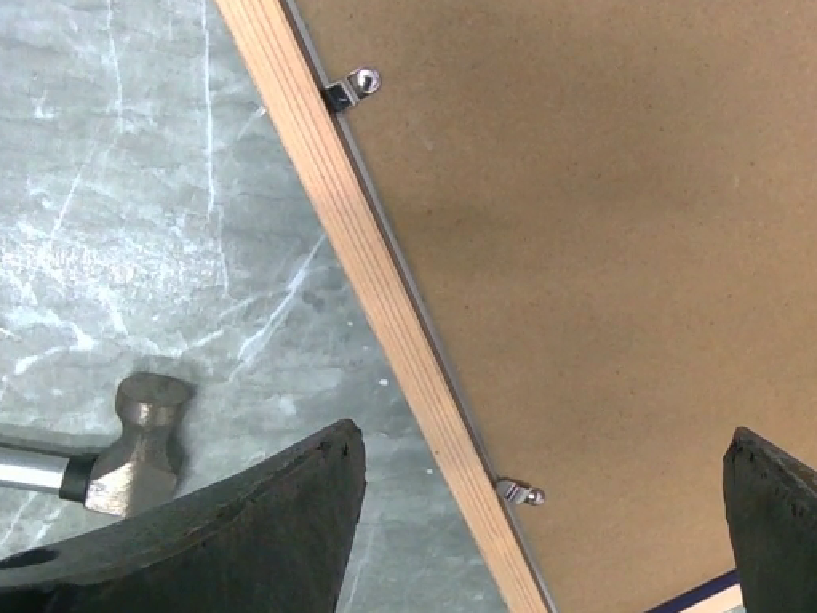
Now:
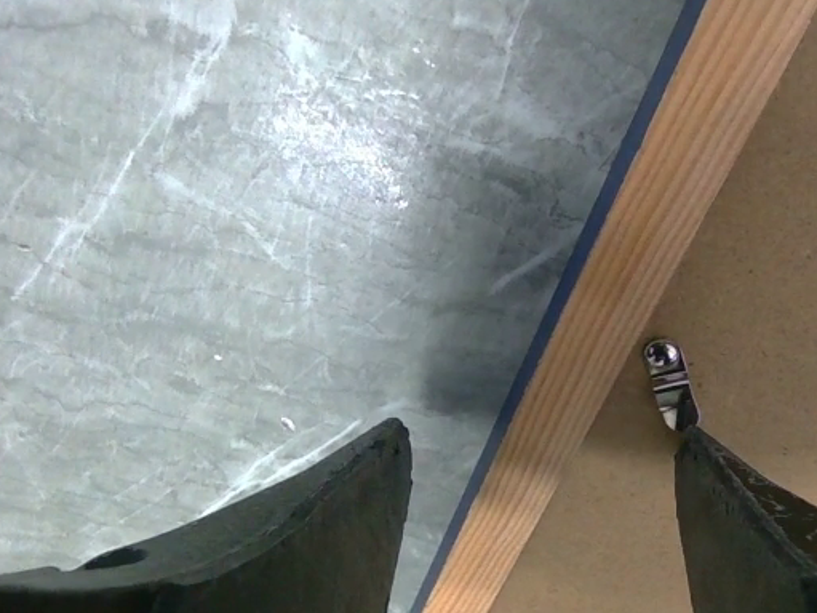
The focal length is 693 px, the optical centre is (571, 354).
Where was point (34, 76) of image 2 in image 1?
out of view
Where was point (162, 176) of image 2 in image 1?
out of view
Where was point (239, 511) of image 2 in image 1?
on the gripper
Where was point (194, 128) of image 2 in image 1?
out of view
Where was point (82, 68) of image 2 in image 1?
out of view
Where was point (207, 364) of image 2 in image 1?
out of view
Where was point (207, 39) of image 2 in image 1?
out of view
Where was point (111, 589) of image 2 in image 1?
on the gripper
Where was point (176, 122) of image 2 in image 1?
out of view
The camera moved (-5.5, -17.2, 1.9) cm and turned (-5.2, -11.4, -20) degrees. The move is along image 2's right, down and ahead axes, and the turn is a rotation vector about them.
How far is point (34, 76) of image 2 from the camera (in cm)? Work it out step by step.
Same point in image 1: out of view, so can't triangulate
Depth by eye ~ 12.4 cm
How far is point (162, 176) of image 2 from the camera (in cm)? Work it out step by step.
Same point in image 1: out of view, so can't triangulate
Depth by eye ~ 13.3 cm
